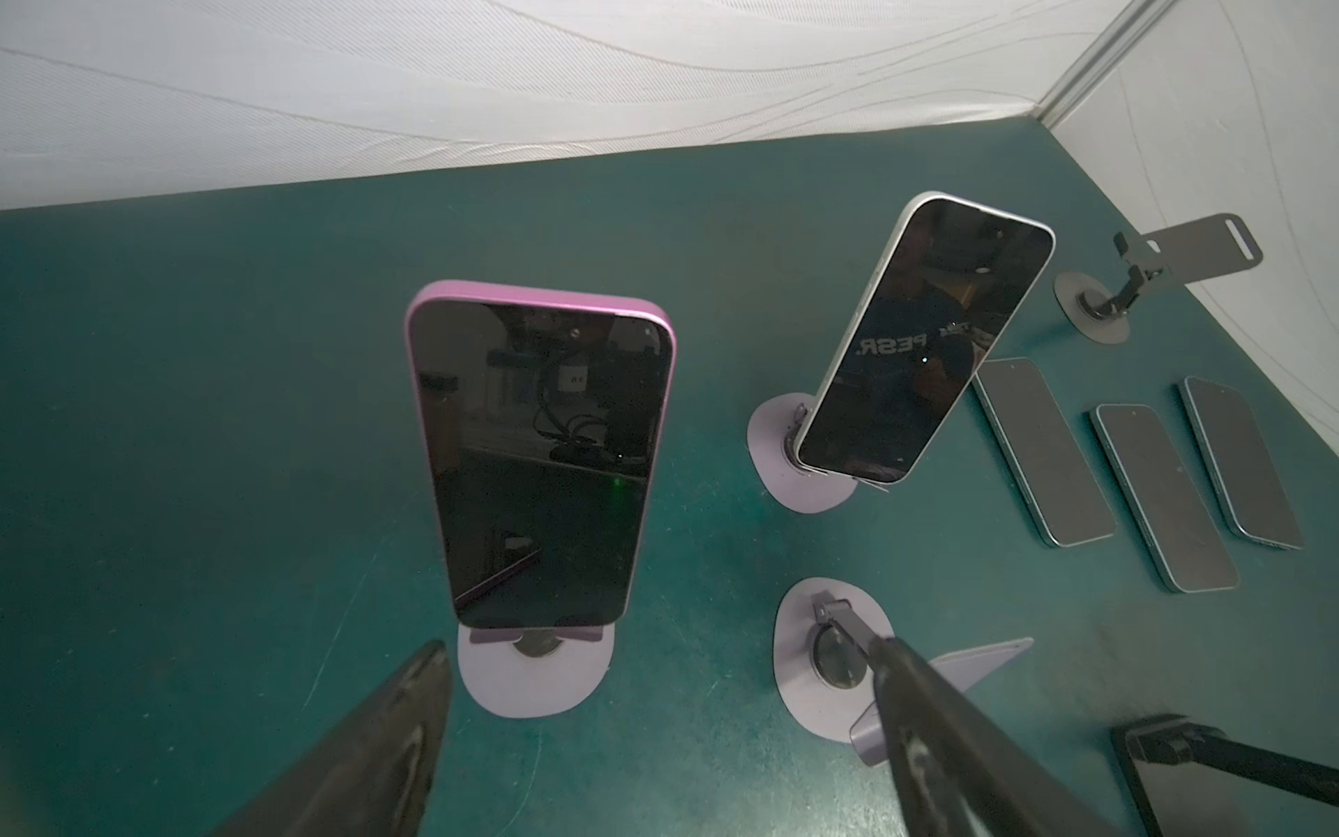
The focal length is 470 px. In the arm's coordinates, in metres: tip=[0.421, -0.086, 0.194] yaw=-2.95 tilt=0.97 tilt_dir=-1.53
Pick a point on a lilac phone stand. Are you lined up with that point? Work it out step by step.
Lilac phone stand: at (535, 676)
Spot straight below the gripper: (590, 666)
Offset right in the image ≈ -0.028 m
Offset up in the image ≈ -0.005 m
Image right, in the arm's axes = (cos(yaw), sin(yaw)) = (cos(-2.95), sin(-2.95)) = (-0.982, -0.190)
Image up, in the arm's axes = (-sin(yaw), cos(yaw)) = (0.190, -0.982)
Move = offset right * image right + offset up * image up = -0.028 * (-0.982, -0.190) + (-0.005) * (0.190, -0.982) = (0.027, 0.010) m
New position = tip + move = (0.421, -0.086) + (0.027, 0.010) = (0.448, -0.076) m
Length of the move = sqrt(0.027^2 + 0.010^2) = 0.029 m
Lined up (within 0.02 m)? 0.029 >= 0.02, so no
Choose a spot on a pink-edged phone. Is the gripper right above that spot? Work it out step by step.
Pink-edged phone: at (538, 457)
Spot straight below the gripper: (590, 666)
Offset right in the image ≈ -0.031 m
Offset up in the image ≈ 0.054 m
Image right, in the arm's axes = (cos(yaw), sin(yaw)) = (cos(-2.95), sin(-2.95)) = (-0.982, -0.190)
Image up, in the arm's axes = (-sin(yaw), cos(yaw)) = (0.190, -0.982)
Move = offset right * image right + offset up * image up = -0.031 * (-0.982, -0.190) + 0.054 * (0.190, -0.982) = (0.041, -0.047) m
New position = tip + move = (0.421, -0.086) + (0.041, -0.047) = (0.462, -0.133) m
Length of the move = sqrt(0.041^2 + (-0.047)^2) = 0.062 m
Lined up (within 0.02 m)? 0.062 >= 0.02, so no
